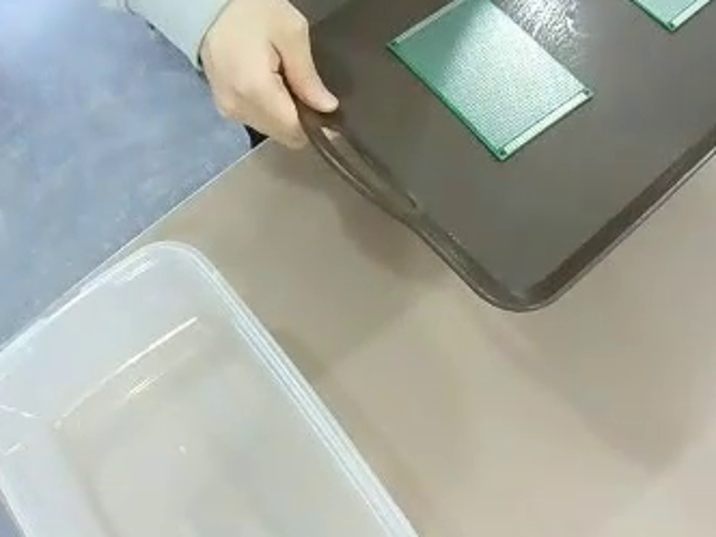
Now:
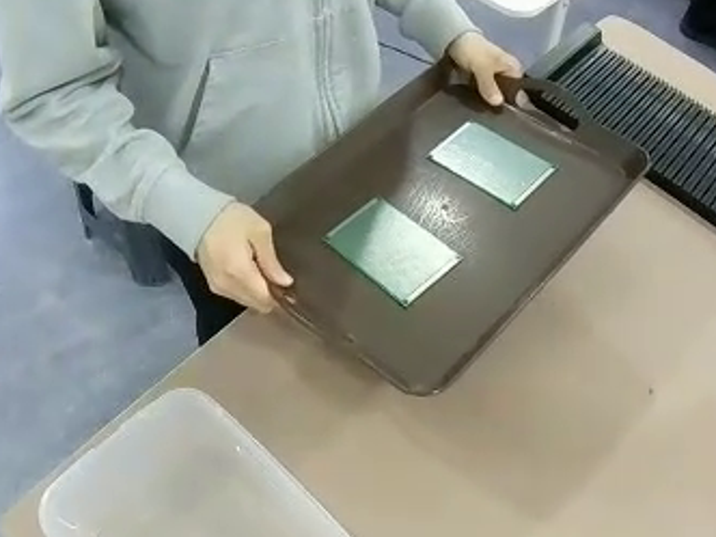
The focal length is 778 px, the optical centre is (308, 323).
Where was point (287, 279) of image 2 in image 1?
[329, 101]
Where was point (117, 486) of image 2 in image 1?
[86, 365]
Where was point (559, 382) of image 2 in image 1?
[695, 273]
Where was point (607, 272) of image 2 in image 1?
out of view
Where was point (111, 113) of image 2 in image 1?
out of view
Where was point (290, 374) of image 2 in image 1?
[331, 222]
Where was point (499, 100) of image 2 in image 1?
out of view
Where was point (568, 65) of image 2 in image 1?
out of view
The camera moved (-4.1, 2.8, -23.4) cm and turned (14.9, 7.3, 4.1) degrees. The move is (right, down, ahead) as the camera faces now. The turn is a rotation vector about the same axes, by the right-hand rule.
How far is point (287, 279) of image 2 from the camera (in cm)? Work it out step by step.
In image 1: (329, 101)
Lens distortion: too large to triangulate
Depth ≈ 72.6 cm
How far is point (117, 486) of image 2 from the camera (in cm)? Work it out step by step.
In image 1: (86, 365)
Lens distortion: small
Corrected for the turn = (86, 365) rotated by (-14.9, -7.3, -4.1) degrees = (-30, 605)
Shift in x = -30 - 117 = -147 px
Pixels from centre = -30 - 308 = -338 px
Depth = (focal length · move right - pixels from centre · move ahead) / shift = (778 · (-4.1) - (-338) · (-23.4)) / (-147) = (-3189.8 - 7909.2) / (-147) = -11099 / (-147) = 75.5 cm
